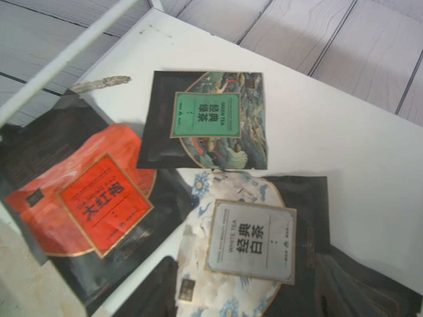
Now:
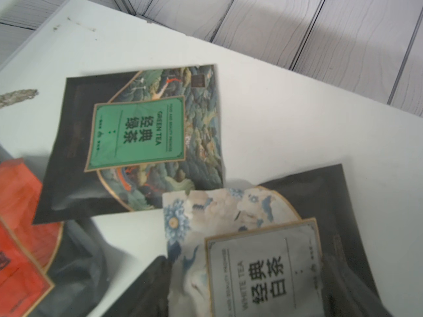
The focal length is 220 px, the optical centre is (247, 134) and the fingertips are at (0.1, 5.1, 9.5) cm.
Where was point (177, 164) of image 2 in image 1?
[235, 140]
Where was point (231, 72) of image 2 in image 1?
[273, 79]
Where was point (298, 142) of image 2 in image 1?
[321, 133]
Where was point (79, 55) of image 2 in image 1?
[160, 54]
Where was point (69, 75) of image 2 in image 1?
[155, 69]
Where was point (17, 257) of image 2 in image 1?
[128, 187]
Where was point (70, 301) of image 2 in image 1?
[164, 218]
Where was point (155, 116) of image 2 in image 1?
[220, 105]
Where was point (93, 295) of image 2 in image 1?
[179, 217]
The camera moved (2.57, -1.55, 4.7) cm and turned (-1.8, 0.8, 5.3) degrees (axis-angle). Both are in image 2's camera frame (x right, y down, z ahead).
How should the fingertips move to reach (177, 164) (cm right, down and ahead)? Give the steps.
Same point in image 1: (235, 140)
Lens distortion: small
Without the rotation = (235, 140) rotated by (1.8, -0.8, -5.3) degrees = (232, 134)
Disparity in x = 232 - 177 = 55 px
Pixels from centre = 232 - 247 = -15 px
Depth = (focal length · move right - pixels from centre · move ahead) / disparity = (220 · 2.57 - (-15) · 4.7) / 55 = (565.4 - (-70.5)) / 55 = 635.9 / 55 = 11.6 cm
Right of the camera = (x - centre x) · depth / focal length = (177 - 247) · 11.6 / 220 = -3.7 cm
Down from the camera = (y - centre y) · depth / focal length = (164 - 134) · 11.6 / 220 = 1.6 cm
Offset = (right, down, depth) - fingertips = (-3.7, 1.6, 11.6) - (0.1, 5.1, 9.5) = (-3.8, -3.5, 2.1) cm
Between the fingers? no
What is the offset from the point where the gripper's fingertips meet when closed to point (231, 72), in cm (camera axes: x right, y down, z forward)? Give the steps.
Same point in image 1: (273, 79)
Lens distortion: small
Without the rotation = (273, 79) rotated by (1.8, -0.8, -5.3) degrees = (265, 70)
Disparity in x = 265 - 231 = 34 px
Pixels from centre = 265 - 247 = 18 px
Depth = (focal length · move right - pixels from centre · move ahead) / disparity = (220 · 2.57 - 18 · 4.7) / 34 = (565.4 - 84.6) / 34 = 480.8 / 34 = 14.1 cm
Right of the camera ≈ -1.1 cm
Down from the camera ≈ -3.7 cm
Offset = (right, down, depth) - fingertips = (-1.1, -3.7, 14.1) - (0.1, 5.1, 9.5) = (-1.2, -8.8, 4.6) cm
Between the fingers? no
